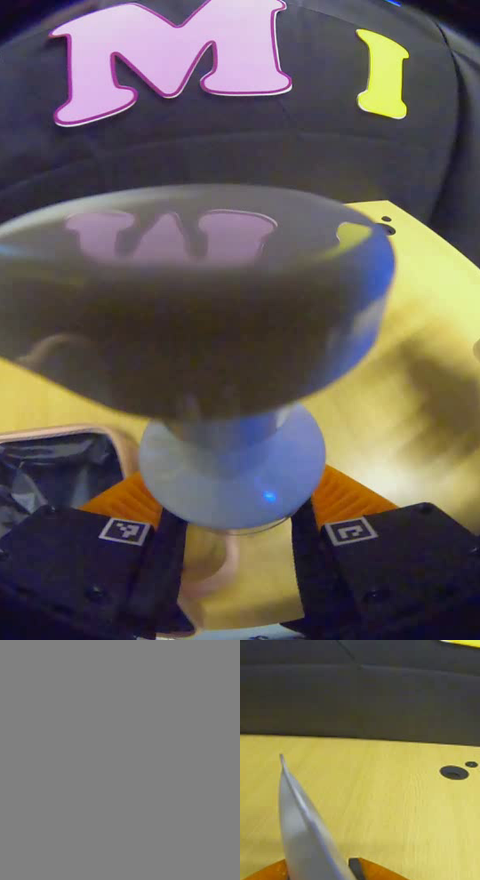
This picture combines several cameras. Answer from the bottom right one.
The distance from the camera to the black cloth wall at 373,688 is 49.3 centimetres.
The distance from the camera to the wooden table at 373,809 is 34.0 centimetres.
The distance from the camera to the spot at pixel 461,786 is 39.8 centimetres.
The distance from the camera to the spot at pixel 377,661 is 45.1 centimetres.
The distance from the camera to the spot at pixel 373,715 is 53.6 centimetres.
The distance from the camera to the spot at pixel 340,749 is 52.0 centimetres.
